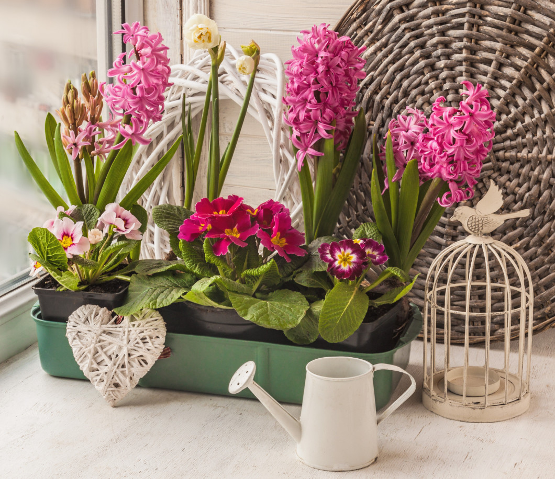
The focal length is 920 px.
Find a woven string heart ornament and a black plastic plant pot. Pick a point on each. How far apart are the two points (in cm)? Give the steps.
Woven string heart ornament: pixel (115, 348), depth ≈ 96.0 cm
Black plastic plant pot: pixel (214, 323), depth ≈ 97.3 cm
Difference in the image plane ≈ 10.6 cm
Depth difference = 97.3 − 96.0 = 1.3 cm
Total distance = √(difference in the image plane² + depth difference²) = √(10.6² + 1.3²) = 10.7 cm
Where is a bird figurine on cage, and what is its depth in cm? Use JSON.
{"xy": [486, 213], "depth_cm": 91.5}
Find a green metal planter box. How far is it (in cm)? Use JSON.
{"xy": [225, 360], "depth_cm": 97.5}
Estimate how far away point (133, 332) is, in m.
0.96
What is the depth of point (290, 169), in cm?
106.3
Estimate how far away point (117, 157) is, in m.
1.02
